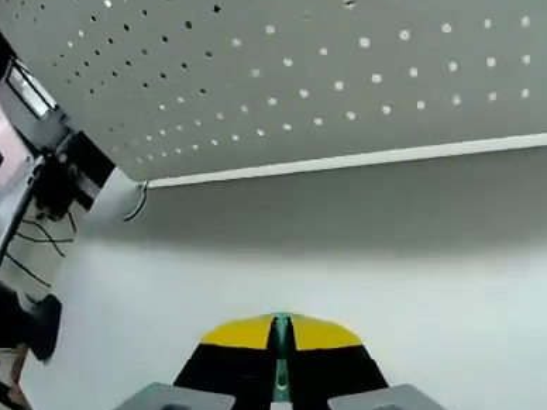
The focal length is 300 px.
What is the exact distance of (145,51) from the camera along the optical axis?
0.197 metres

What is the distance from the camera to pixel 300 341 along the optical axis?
0.085 metres

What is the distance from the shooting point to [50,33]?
18.9cm

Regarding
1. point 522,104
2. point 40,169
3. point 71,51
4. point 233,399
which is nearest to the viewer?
point 233,399

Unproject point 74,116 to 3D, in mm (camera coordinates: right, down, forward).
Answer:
(-248, -103, 297)

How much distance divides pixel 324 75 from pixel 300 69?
1.6cm

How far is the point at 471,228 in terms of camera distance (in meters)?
0.161

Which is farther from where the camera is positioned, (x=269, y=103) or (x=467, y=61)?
(x=269, y=103)

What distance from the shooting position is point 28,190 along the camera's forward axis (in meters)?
0.434

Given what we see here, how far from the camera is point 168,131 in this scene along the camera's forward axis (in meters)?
0.273

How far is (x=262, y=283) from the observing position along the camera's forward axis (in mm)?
217

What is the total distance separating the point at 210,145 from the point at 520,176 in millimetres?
263

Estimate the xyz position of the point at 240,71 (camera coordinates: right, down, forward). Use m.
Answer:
(-0.023, -0.093, 0.192)

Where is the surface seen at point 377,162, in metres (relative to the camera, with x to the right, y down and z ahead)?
(0.084, -0.033, 0.230)

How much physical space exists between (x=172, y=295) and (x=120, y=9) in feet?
0.792

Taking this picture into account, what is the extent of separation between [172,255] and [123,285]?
0.078m

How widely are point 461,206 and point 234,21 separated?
0.629 feet

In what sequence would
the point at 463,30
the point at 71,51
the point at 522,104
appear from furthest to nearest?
the point at 71,51
the point at 522,104
the point at 463,30

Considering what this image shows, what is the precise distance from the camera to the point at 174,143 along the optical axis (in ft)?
0.934

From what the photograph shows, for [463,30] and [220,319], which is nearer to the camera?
[463,30]

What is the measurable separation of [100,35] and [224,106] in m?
0.127

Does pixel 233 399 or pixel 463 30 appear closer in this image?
pixel 233 399

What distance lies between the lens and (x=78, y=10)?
16.6 centimetres
